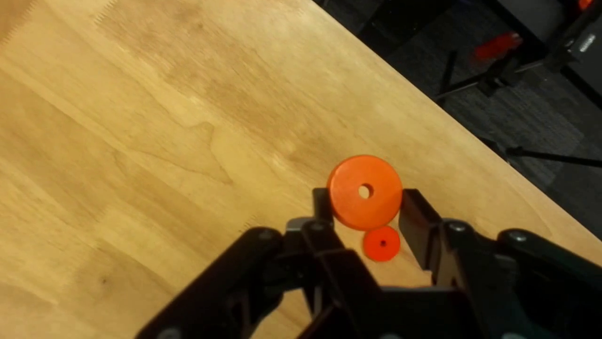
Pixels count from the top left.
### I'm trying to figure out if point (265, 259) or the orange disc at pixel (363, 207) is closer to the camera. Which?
point (265, 259)

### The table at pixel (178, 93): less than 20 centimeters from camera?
no

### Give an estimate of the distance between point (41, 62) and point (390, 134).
about 32.9 centimeters

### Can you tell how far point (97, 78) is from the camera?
about 31.4 centimeters

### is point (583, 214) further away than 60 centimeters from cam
yes

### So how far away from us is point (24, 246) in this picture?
about 31.6 centimeters

